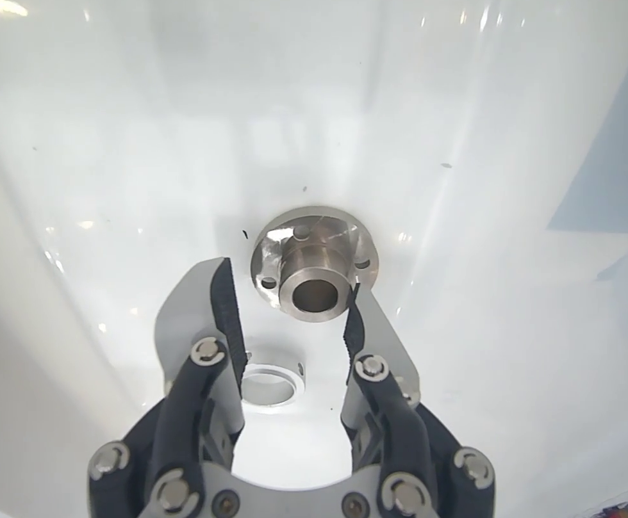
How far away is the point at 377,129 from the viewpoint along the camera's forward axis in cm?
11.4

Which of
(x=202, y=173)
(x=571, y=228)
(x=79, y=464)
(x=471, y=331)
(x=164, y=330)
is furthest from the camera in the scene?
(x=79, y=464)

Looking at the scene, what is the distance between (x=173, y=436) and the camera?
6.3 centimetres

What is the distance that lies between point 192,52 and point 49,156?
0.07 metres

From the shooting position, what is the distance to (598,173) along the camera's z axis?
127mm

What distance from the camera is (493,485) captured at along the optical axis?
2.60 inches

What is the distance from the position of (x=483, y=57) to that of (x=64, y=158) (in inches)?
5.94

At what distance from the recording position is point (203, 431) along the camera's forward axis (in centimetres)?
6.7

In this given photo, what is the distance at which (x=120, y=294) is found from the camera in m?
0.15

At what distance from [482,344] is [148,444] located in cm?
18.7

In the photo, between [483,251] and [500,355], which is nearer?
[483,251]

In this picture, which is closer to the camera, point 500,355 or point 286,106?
point 286,106

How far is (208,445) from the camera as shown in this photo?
67mm

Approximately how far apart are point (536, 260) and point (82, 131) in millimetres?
201

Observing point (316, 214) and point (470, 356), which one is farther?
point (470, 356)

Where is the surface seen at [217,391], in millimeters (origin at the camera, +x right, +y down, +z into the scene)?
(-26, 36, 77)

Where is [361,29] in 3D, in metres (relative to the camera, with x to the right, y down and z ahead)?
(0.014, -0.069, 0.098)

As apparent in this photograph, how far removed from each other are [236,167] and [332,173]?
0.04 m

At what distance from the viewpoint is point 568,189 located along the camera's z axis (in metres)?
0.13

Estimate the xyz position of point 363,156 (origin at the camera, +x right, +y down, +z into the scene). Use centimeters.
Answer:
(1.8, -3.8, 11.9)

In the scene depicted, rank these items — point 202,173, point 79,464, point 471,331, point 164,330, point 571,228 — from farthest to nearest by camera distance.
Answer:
point 79,464
point 471,331
point 571,228
point 202,173
point 164,330

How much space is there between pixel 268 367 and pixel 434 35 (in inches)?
6.24

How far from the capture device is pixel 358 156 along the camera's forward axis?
119 millimetres
